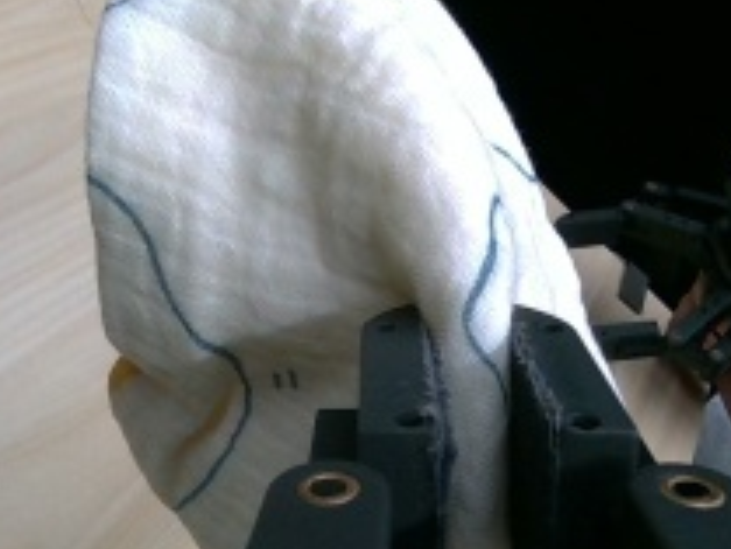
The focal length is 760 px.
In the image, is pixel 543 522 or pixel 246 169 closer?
pixel 543 522

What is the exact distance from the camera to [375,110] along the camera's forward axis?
99 mm

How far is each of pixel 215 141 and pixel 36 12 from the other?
31.7 centimetres

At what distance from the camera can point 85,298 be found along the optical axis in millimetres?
300

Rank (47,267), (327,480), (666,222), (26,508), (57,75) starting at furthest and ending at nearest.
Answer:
1. (666,222)
2. (57,75)
3. (47,267)
4. (26,508)
5. (327,480)

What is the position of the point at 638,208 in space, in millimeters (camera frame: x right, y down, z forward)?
(162, -39, 448)

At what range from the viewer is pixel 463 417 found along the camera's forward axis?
90 millimetres

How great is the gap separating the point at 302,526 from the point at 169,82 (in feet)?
0.235

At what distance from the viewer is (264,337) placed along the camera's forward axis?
0.118 m

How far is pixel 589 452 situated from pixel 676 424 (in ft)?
1.425

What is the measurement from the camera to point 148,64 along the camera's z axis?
0.111 metres

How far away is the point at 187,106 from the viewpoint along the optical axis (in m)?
0.111

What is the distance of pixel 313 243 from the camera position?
0.109m

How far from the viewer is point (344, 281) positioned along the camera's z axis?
0.358ft

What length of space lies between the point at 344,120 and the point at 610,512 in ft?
0.191

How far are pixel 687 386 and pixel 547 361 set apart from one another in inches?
17.92

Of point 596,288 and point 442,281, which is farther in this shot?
point 596,288

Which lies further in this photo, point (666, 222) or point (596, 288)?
point (596, 288)

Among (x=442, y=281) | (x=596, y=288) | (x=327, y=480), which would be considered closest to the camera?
(x=327, y=480)

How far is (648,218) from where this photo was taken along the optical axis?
0.438 meters

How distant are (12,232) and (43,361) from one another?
5.7 cm

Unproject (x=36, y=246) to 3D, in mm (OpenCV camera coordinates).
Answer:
(-128, -11, 303)

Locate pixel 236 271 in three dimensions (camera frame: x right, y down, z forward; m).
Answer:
(-0.019, 0.000, 0.113)
